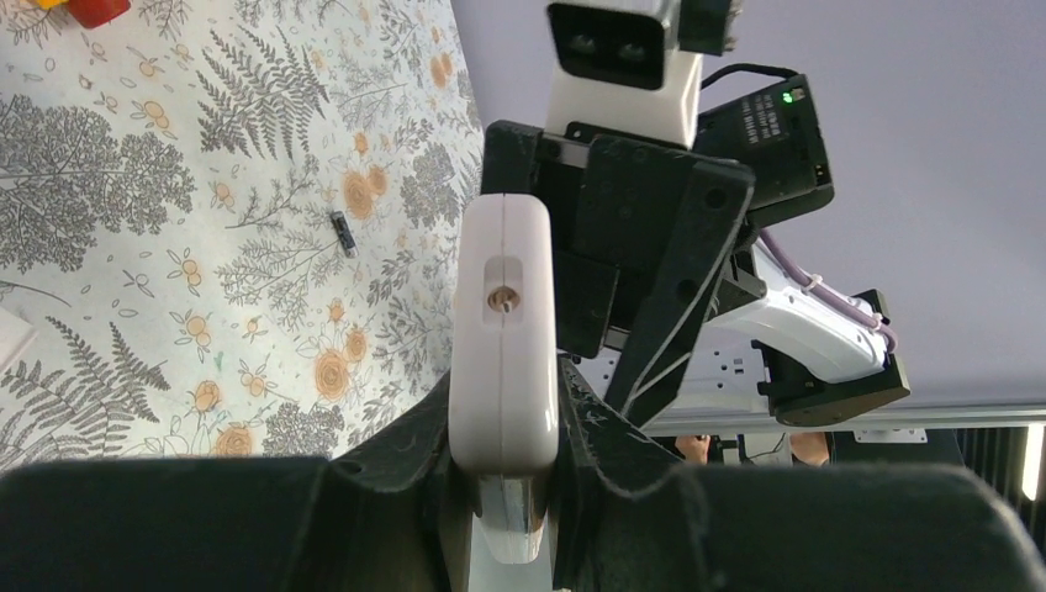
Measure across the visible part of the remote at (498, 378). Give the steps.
Real span ~ 1.6 cm
Opposite edges: (452, 378), (556, 378)
Span in the image = 556 - 452 = 104 px
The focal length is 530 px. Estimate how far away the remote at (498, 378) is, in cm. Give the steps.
Depth = focal length * real span / span in the image = 530 * 1.6 / 104 = 8.2 cm
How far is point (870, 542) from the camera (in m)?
0.031
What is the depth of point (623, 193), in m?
0.205
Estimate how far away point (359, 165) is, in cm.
50.8
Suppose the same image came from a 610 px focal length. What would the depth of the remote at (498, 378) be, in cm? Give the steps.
Depth = focal length * real span / span in the image = 610 * 1.6 / 104 = 9.4 cm
